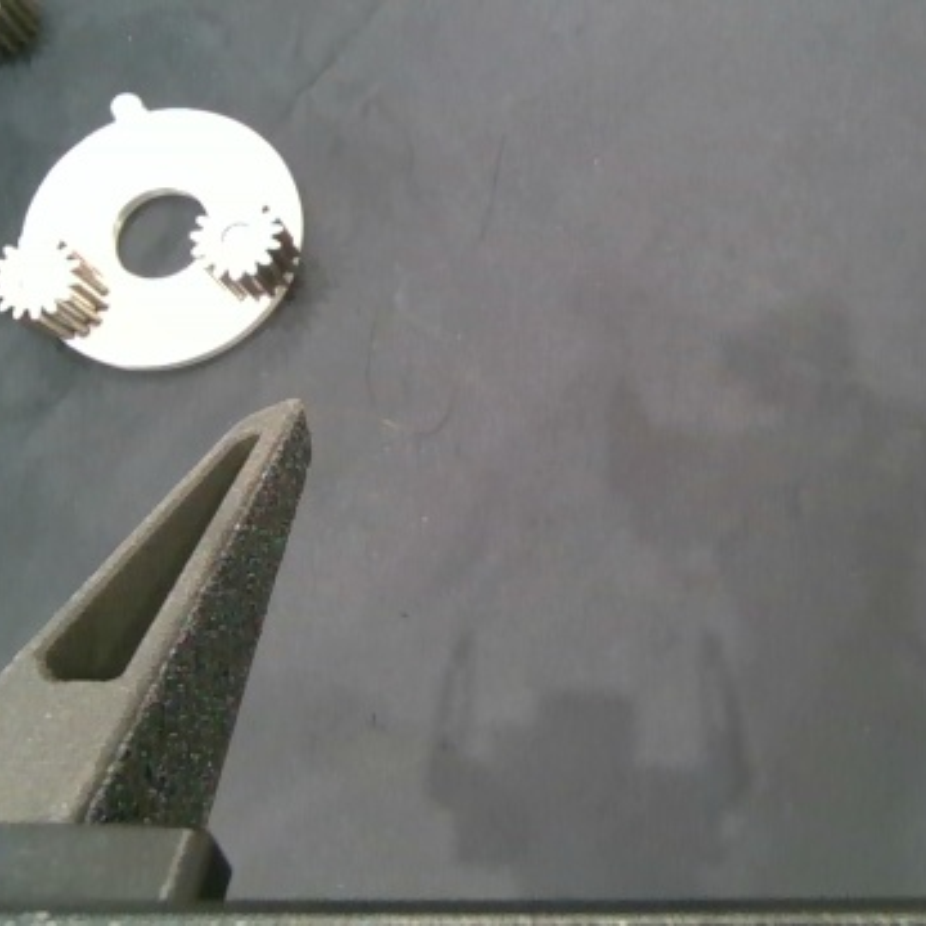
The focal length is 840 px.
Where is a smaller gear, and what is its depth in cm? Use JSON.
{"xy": [47, 291], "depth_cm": 37.5}
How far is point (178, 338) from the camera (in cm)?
39.8
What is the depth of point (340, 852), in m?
0.35
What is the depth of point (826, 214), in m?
0.41
